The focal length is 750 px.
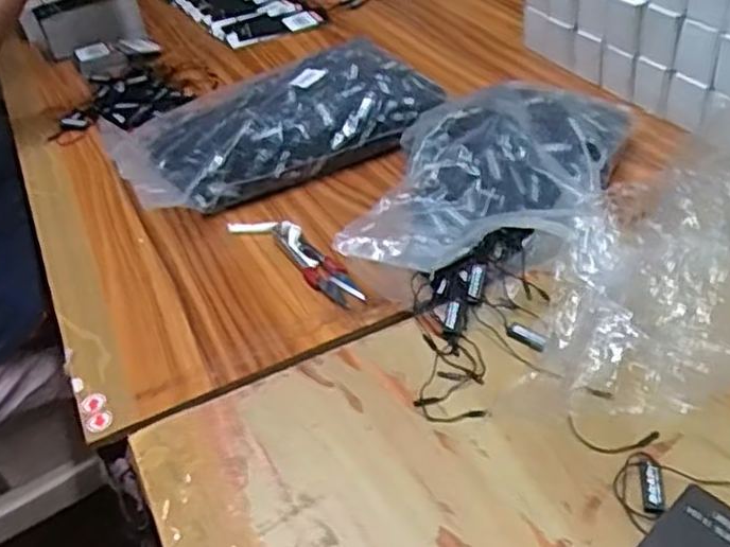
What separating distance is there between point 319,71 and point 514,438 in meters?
0.378

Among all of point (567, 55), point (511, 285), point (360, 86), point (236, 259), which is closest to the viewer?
point (511, 285)

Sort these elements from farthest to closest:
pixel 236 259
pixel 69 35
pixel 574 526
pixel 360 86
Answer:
pixel 69 35 → pixel 360 86 → pixel 236 259 → pixel 574 526

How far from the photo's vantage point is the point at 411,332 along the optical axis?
447 mm

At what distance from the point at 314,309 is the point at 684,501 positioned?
0.806 ft

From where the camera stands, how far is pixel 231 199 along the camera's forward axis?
0.582 m

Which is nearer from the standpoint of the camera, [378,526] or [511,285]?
[378,526]

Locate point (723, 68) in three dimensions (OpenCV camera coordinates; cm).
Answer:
(26.5, -15.2, 55.1)

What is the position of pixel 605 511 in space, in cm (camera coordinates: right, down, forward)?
(11.3, 11.2, 35.0)

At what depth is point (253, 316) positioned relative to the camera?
494 mm

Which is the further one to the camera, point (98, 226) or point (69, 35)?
point (69, 35)

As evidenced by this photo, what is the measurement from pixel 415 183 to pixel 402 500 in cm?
24.0

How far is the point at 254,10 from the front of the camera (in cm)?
90.9

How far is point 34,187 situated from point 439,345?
414 millimetres

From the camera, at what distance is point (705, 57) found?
56.2 cm

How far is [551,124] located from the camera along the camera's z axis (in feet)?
1.772

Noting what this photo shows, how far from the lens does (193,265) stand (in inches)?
21.43

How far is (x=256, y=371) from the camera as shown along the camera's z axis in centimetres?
45.4

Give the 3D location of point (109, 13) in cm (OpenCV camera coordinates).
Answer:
(-29.3, -29.9, 86.3)

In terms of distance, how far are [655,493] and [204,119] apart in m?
0.466

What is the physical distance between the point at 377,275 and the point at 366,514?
0.177m

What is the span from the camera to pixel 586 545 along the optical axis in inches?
13.31

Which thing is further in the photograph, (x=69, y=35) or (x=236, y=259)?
(x=69, y=35)
